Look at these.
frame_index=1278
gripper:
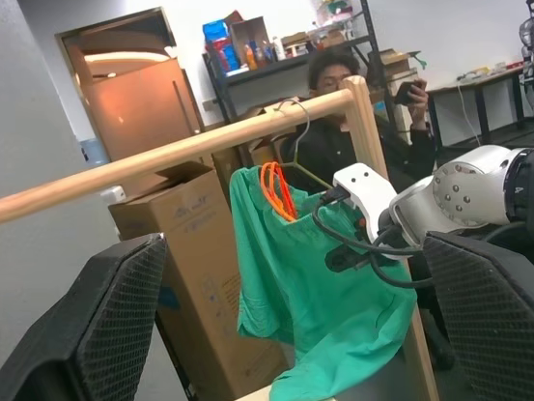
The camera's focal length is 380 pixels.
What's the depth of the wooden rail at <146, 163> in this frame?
50.2 cm
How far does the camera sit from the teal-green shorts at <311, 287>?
51.0 cm
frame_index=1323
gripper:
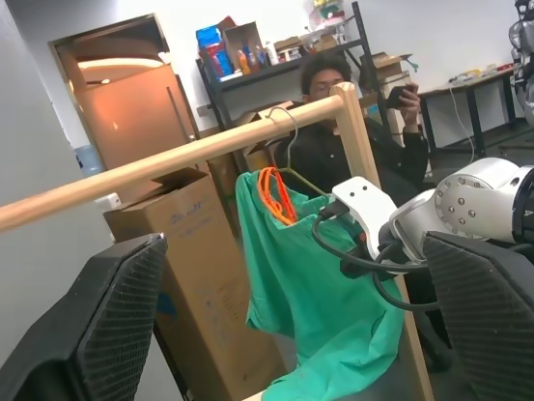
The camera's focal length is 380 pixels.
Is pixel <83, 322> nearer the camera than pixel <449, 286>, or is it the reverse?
pixel <83, 322>
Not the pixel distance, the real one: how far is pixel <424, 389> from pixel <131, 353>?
72.0 cm
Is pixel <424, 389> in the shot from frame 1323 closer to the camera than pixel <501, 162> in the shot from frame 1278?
nope
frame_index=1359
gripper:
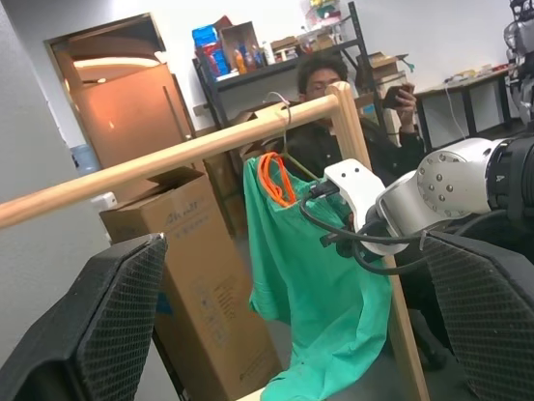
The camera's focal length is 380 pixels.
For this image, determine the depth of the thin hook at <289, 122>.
50.8 cm
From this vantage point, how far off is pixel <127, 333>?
7.5 cm
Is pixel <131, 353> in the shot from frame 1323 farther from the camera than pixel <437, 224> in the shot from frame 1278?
nope
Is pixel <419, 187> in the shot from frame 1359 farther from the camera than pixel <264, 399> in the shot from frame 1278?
nope
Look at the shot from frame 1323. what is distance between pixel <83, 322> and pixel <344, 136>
51.1 cm
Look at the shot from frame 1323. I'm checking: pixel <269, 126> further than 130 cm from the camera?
nope
